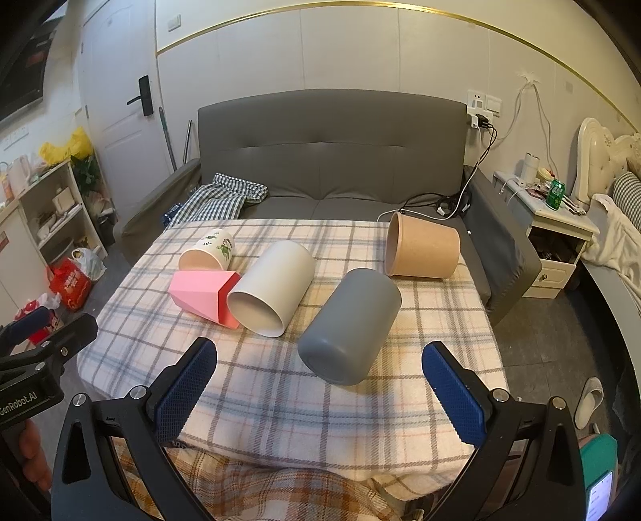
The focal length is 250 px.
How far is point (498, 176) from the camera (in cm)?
85.2
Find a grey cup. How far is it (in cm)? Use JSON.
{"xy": [341, 342], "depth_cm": 19.1}
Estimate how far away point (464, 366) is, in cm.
22.2
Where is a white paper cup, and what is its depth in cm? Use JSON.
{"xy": [263, 297], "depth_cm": 22.8}
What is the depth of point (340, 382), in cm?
20.7
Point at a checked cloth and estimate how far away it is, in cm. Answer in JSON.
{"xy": [263, 409], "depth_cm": 20.3}
